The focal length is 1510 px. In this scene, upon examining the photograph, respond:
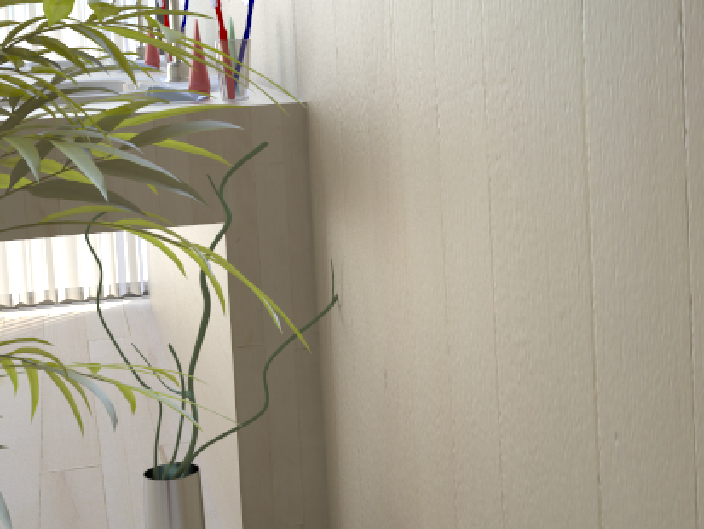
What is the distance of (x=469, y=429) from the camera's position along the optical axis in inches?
59.0

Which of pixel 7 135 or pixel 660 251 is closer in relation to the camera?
pixel 660 251

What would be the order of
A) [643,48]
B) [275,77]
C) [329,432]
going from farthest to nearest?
[275,77]
[329,432]
[643,48]

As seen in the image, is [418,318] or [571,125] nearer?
[571,125]

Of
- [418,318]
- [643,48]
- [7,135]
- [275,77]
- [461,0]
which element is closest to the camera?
[643,48]

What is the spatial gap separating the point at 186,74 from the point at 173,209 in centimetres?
58

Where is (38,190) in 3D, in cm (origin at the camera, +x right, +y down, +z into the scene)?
(-24, -6, 117)

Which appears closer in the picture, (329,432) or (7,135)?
(7,135)

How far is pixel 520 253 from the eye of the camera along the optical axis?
1.27 metres

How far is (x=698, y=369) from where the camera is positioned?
0.92 metres

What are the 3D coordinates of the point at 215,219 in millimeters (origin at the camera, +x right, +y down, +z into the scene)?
(-205, -71, 2332)

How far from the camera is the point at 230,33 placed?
259 centimetres

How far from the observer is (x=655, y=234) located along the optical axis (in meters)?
0.97

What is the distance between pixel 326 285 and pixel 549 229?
1.11m

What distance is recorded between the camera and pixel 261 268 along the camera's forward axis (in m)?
2.36

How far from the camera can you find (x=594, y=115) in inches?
41.7

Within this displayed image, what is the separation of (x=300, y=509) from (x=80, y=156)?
146 centimetres

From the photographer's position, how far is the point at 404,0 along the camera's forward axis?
1611 mm

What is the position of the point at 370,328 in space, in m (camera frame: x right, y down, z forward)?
(0.03, 0.08, 1.96)

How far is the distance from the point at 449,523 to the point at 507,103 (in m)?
0.54

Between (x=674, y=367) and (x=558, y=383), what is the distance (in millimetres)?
249

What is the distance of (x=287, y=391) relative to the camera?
2.40 metres

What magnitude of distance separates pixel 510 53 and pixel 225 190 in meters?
1.13
